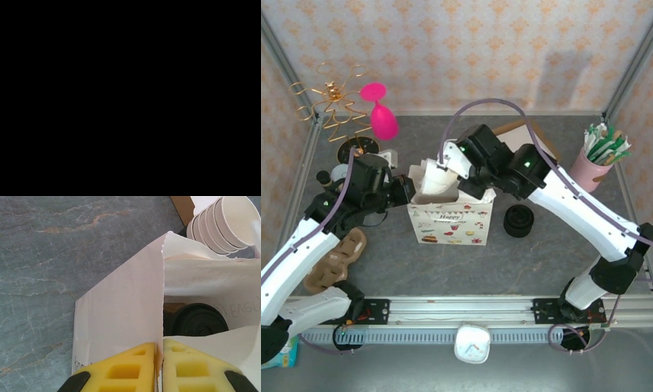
In the left-right direction, the shallow brown cardboard tray near 179,199 is displaced from the claw by 1.7 in right.
Counting only the direction the gripper points, the shallow brown cardboard tray near 179,199 is ahead of the jaw tips by 16.3 in.
